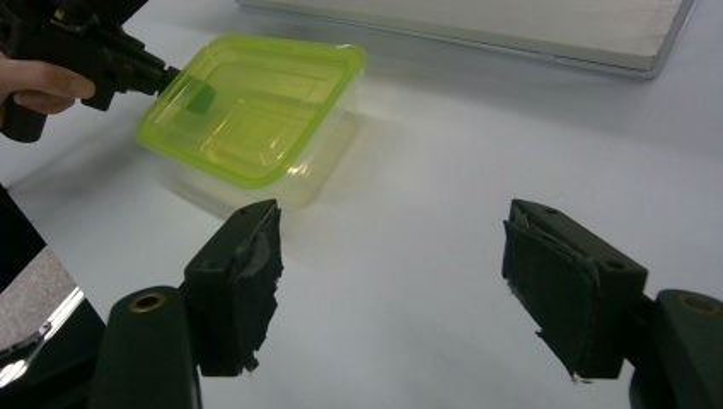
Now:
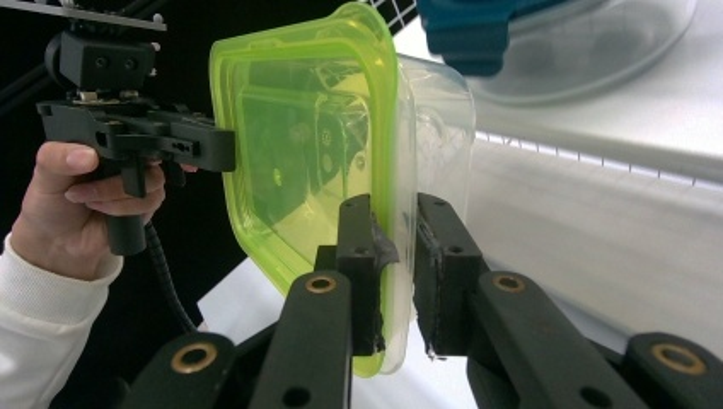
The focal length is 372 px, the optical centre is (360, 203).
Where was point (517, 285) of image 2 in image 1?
on the gripper
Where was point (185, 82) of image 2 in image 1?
out of view
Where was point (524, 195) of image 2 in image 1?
out of view
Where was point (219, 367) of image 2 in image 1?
on the gripper
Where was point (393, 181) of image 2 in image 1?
moved
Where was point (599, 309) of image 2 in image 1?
[439, 22]
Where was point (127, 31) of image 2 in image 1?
out of view
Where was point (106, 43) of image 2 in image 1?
out of view
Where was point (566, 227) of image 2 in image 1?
out of view
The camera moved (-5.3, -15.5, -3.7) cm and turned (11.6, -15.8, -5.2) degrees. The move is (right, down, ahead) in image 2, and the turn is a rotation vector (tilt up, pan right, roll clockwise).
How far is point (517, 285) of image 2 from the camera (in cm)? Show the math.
Match in image 1: it moves with the camera, so can't triangulate
Depth ≈ 6.8 cm
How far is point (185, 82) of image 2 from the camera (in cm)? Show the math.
Match in image 1: out of view, so can't triangulate
Depth ≈ 109.0 cm
